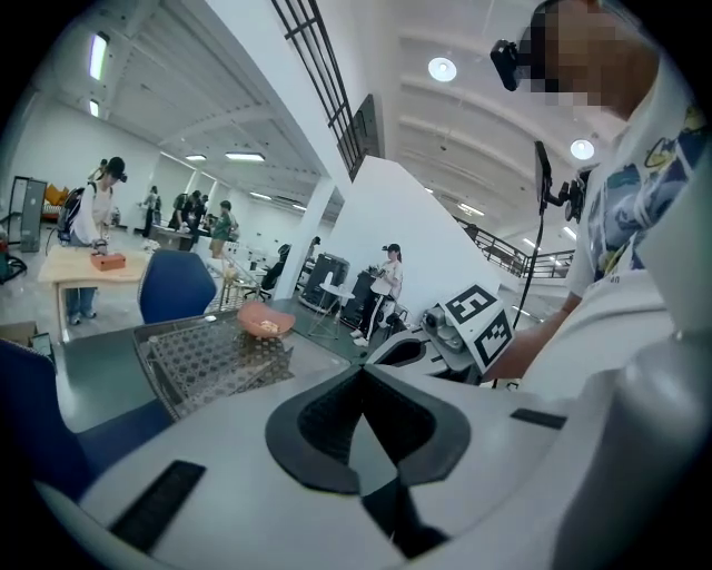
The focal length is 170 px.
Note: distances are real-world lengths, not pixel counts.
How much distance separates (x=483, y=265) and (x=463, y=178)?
3.59 m

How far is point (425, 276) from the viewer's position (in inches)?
127.79

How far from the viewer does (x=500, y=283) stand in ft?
9.95

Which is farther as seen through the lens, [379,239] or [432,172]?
[432,172]

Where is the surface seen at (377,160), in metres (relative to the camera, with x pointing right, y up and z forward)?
(0.449, 2.872, 3.427)

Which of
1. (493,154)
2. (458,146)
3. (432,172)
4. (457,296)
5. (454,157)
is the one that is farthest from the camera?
(432,172)

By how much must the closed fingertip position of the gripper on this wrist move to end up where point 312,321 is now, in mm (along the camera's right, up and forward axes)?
(-743, -545, 2477)

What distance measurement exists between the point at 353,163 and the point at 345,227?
1.64 m

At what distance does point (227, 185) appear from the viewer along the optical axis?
4561 mm

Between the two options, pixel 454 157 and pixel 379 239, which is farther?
pixel 454 157

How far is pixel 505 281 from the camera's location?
405.1 cm

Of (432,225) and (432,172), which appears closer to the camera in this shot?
(432,225)

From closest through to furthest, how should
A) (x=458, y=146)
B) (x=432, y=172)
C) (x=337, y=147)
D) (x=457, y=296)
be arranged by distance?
1. (x=457, y=296)
2. (x=337, y=147)
3. (x=458, y=146)
4. (x=432, y=172)

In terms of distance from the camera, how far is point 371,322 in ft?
9.40

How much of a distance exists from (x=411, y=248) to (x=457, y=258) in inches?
39.60

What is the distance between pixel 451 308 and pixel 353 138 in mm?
4182

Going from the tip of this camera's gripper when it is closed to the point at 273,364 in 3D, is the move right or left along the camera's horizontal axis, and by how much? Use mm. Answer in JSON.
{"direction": "left", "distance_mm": 308}

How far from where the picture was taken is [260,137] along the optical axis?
2.13 meters

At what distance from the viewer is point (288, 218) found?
205.75 inches

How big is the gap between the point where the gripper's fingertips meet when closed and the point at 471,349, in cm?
11.8

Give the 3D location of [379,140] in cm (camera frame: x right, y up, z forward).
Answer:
(62.8, 419.1, 406.2)

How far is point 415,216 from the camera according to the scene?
3289mm

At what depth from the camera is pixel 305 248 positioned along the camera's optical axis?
9.689 ft

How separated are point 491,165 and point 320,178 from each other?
4.97 m

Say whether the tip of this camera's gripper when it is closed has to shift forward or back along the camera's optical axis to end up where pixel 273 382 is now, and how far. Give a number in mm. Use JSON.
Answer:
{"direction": "forward", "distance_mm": 337}

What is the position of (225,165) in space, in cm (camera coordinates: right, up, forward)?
(-378.4, 336.6, 345.6)

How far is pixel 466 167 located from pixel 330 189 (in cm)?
468.2
